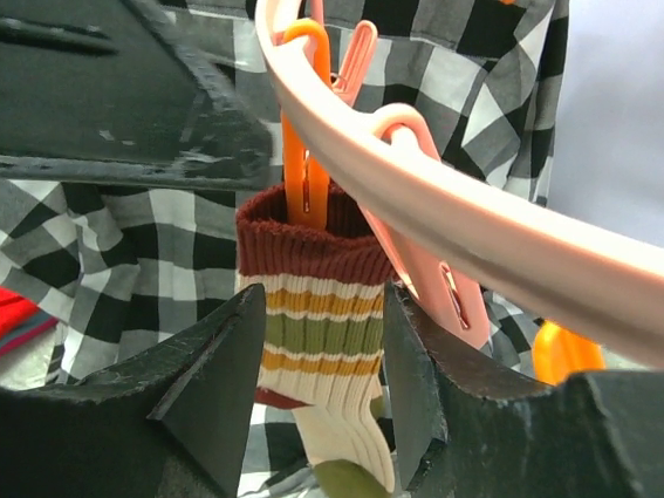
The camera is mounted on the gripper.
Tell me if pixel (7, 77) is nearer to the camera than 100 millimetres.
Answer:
yes
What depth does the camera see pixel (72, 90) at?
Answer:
around 78 millimetres
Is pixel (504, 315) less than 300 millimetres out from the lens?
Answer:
no
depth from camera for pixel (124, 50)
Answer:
around 79 millimetres
